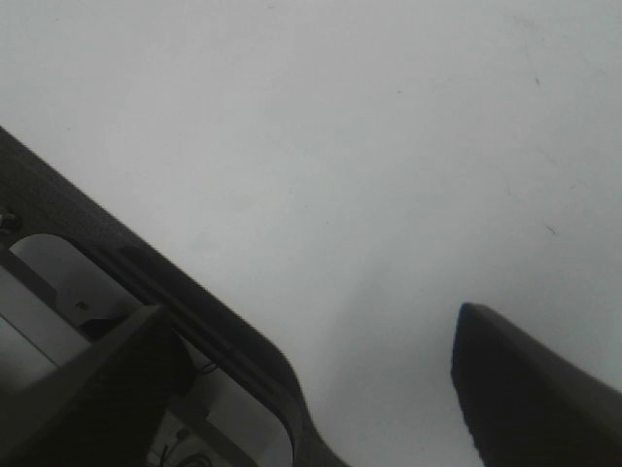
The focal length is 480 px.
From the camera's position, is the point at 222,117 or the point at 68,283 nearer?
the point at 222,117

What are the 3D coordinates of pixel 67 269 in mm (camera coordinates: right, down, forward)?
(-335, 75, 675)

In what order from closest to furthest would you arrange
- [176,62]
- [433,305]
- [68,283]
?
[433,305], [176,62], [68,283]

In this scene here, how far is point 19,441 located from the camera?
6.5 cm

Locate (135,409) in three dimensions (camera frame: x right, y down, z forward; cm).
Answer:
(-3.5, 3.9, 9.8)

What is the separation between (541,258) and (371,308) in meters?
0.09

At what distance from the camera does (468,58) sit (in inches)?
10.93

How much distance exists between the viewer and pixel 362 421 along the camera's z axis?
0.26m

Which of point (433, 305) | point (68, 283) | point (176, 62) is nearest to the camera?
point (433, 305)

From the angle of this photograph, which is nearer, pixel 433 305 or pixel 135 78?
pixel 433 305

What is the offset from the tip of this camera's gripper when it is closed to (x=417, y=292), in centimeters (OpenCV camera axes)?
(5.8, 1.1, 14.5)

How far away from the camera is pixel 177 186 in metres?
0.29

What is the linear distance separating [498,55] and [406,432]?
0.696 ft

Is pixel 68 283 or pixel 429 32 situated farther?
pixel 68 283

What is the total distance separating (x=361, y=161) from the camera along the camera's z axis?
27.7 centimetres

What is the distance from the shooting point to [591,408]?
7.5 centimetres

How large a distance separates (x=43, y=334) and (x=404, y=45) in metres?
0.44

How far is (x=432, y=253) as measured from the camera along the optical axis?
10.52 inches

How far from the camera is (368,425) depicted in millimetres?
260

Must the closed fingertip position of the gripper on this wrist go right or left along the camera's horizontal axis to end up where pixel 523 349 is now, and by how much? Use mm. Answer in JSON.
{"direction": "right", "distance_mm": 41}

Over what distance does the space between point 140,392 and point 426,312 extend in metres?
0.19

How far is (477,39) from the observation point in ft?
0.91

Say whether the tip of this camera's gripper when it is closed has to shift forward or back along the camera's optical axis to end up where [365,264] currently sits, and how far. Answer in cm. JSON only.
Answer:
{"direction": "forward", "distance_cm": 15.0}

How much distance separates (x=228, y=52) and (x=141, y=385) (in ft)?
0.77

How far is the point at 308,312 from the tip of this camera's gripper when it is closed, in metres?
0.15

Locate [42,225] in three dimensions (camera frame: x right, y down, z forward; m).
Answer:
(-0.586, 0.024, 1.070)

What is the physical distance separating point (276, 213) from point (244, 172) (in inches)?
1.22
